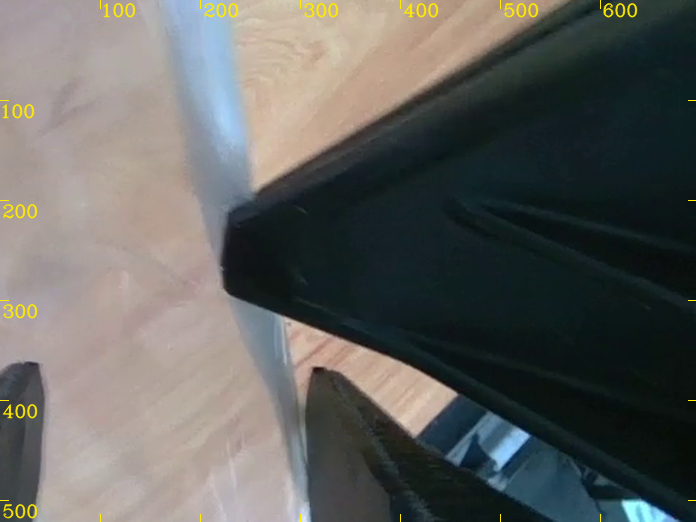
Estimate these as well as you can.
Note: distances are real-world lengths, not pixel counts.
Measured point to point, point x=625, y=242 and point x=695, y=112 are 0.6 inches apart.
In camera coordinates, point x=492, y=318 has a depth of 4.6 inches.
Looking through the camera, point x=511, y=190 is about 4.3 inches away.
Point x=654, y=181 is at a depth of 4.0 inches.
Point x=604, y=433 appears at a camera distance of 4.5 inches.
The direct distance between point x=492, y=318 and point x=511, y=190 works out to 0.7 inches.
